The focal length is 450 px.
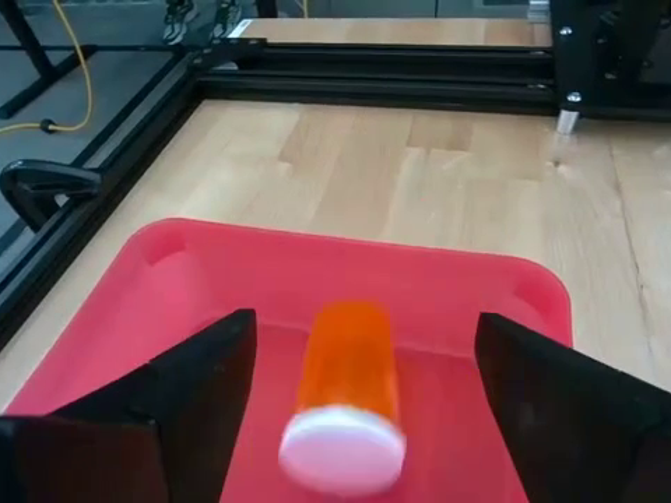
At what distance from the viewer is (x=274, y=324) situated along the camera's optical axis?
0.774 ft

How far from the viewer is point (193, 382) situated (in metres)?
0.070

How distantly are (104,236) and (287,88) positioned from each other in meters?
0.192

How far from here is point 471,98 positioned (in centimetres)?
35.2

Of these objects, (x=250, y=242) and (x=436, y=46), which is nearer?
(x=250, y=242)

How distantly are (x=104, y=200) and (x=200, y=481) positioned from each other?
28.4 cm

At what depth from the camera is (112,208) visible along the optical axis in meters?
0.316

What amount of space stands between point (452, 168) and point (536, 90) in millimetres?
97

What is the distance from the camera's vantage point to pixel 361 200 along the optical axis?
301 millimetres

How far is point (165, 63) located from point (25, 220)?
7.388 ft

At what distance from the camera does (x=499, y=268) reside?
0.179 metres

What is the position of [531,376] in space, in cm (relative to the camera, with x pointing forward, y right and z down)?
(8.2, 3.5, 2.3)

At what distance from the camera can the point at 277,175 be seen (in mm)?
327

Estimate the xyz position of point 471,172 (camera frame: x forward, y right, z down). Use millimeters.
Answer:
(308, 92, -53)

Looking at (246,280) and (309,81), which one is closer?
(246,280)

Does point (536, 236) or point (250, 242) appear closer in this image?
point (250, 242)

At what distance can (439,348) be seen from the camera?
21.8cm
